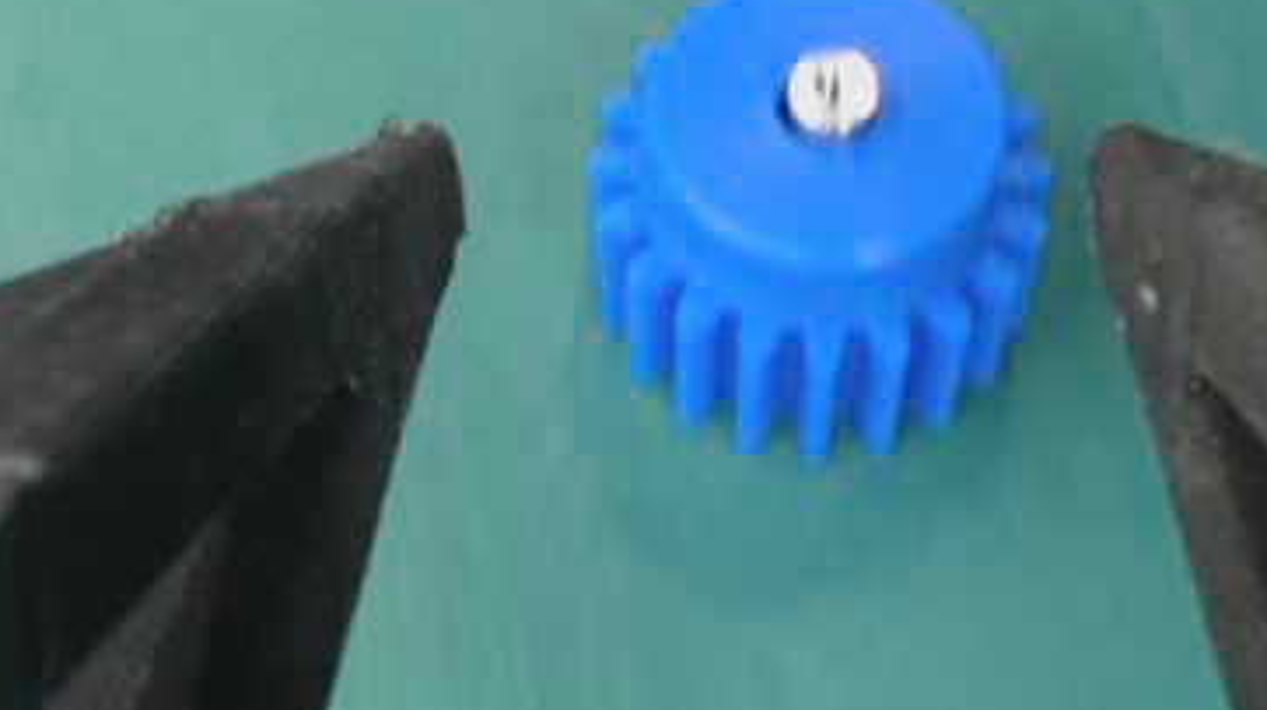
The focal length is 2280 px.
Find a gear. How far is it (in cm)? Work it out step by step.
Location: (817, 169)
Opposite edges: (593, 213), (1044, 213)
Size in pixels = 1044 - 593 = 451 px
Actual size: about 6.2 cm
Depth = focal length * actual size / size in pixels = 2280 * 6.2 / 451 = 31.3 cm
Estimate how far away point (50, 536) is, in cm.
8.9
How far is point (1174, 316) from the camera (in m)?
0.14
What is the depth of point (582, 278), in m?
0.34
